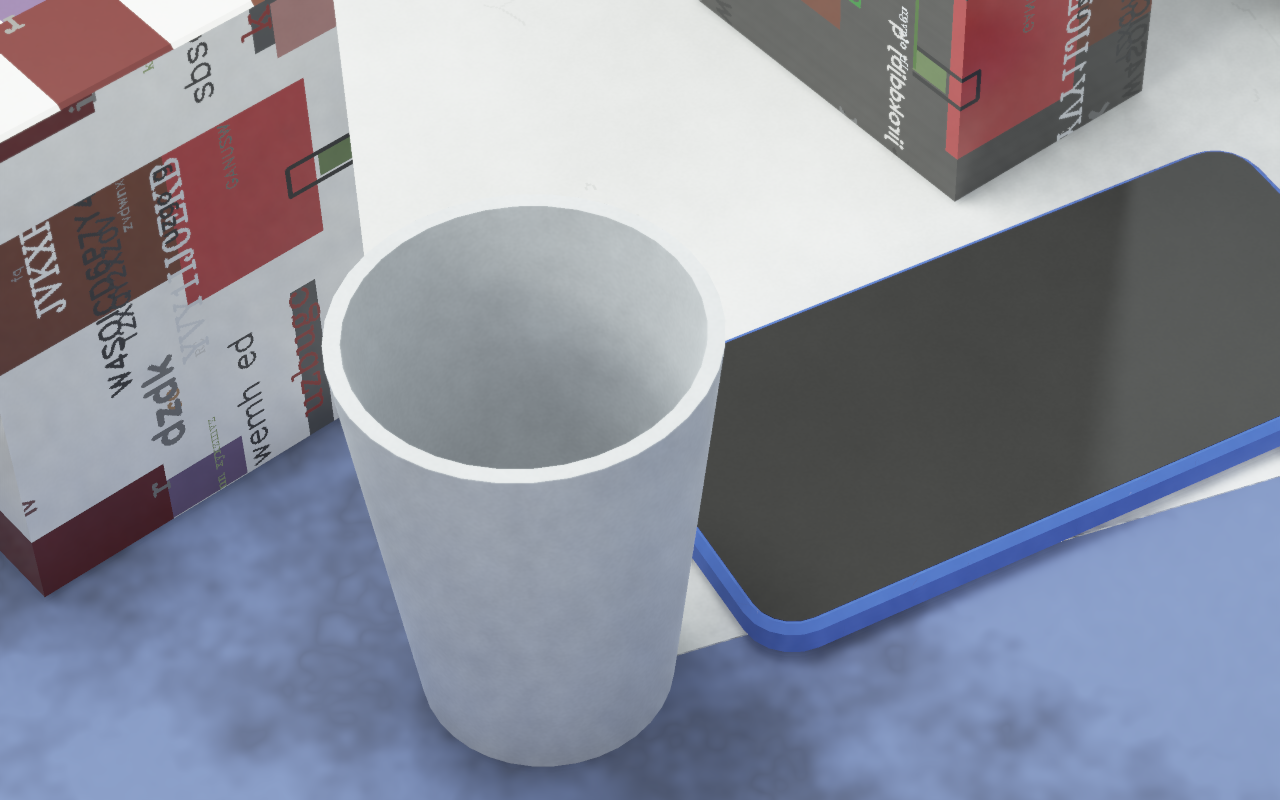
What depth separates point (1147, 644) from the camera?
623 millimetres

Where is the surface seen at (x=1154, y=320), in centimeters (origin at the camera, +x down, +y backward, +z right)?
(-1.6, -66.8, 10.3)

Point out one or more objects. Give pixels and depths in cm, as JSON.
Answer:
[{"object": "phone", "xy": [993, 401], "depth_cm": 65.4}]

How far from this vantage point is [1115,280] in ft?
2.219

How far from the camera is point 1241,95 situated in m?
0.726

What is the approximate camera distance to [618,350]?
1.948 ft

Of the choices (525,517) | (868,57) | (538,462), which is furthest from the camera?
(868,57)

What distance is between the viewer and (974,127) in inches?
27.26

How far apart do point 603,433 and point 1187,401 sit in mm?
122

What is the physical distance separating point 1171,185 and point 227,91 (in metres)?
0.212

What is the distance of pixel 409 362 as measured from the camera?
588mm

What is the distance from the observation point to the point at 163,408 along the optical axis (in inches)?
24.72

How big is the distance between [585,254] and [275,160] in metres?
0.065

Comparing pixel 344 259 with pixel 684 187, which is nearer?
pixel 344 259

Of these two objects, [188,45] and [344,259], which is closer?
[188,45]

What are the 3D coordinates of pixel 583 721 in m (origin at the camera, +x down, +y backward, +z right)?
(0.057, -0.596, -0.010)

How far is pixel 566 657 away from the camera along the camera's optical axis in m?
0.578
